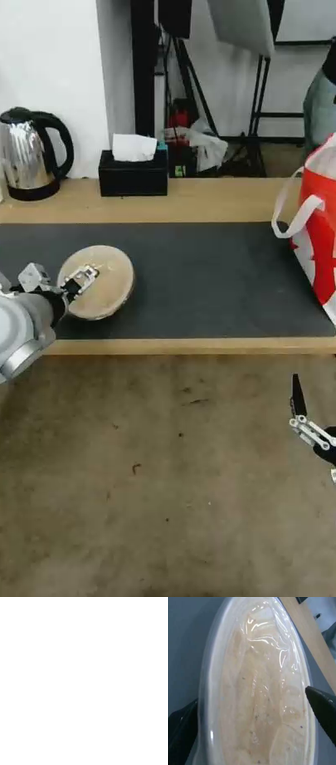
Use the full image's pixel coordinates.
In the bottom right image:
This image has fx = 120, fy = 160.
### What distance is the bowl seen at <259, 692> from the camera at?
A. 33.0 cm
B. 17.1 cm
B

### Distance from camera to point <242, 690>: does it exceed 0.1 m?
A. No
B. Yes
B

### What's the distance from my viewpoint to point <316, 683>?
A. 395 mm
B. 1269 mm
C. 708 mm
A

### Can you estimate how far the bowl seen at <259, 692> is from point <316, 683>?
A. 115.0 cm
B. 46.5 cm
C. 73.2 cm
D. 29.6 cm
D

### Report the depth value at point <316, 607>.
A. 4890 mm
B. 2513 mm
B

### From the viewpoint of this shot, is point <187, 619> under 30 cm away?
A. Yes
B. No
A

